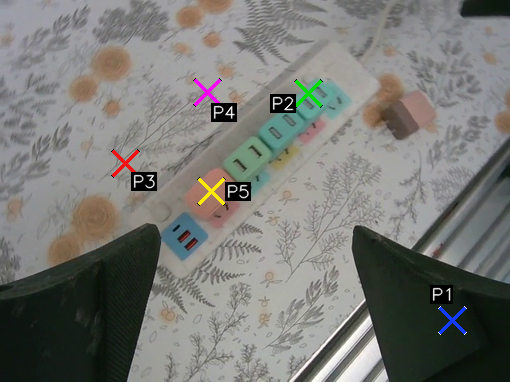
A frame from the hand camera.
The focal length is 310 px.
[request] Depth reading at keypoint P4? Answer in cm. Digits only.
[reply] 35.3
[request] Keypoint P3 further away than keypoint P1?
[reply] yes
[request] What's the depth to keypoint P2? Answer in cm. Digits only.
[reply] 28.4
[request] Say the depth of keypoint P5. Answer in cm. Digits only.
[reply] 26.2
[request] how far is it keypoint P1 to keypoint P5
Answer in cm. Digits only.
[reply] 20.9
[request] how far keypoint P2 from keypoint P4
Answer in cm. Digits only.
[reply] 12.5
